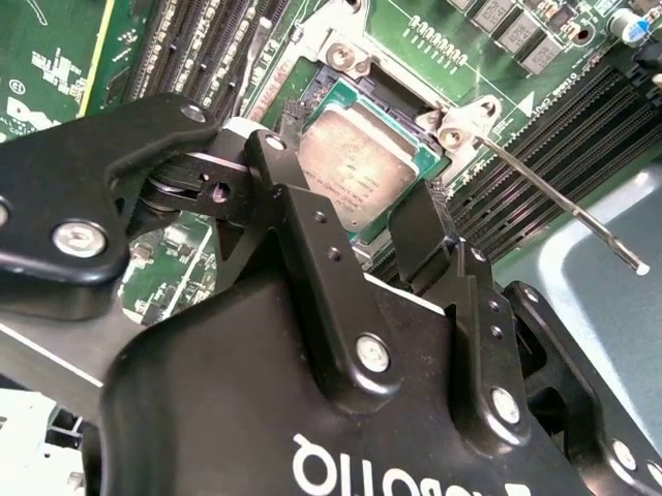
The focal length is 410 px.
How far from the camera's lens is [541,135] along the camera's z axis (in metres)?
0.14

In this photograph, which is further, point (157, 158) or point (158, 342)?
point (157, 158)

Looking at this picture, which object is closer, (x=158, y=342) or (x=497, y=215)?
(x=158, y=342)

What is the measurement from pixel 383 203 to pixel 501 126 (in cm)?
4.9

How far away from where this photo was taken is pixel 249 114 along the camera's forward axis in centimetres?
14.3

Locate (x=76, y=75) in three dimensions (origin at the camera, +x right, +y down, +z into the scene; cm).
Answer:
(-8.7, -5.9, 13.9)

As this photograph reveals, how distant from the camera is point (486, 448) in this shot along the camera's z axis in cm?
7.2

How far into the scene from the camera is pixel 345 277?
7.9 cm

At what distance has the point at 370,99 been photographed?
13.4cm

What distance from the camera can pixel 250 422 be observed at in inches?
2.28

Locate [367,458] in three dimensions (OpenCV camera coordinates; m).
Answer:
(0.006, 0.032, 0.061)

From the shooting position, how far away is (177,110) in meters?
0.10

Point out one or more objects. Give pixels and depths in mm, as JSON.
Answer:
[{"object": "cpu", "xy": [357, 171], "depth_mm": 147}]

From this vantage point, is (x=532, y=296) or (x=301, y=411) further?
(x=532, y=296)

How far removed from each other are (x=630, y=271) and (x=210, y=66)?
15.8 centimetres

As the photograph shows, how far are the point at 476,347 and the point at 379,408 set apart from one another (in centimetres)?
2.9

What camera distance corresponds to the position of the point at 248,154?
11.5 cm

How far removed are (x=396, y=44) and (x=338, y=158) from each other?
0.133ft
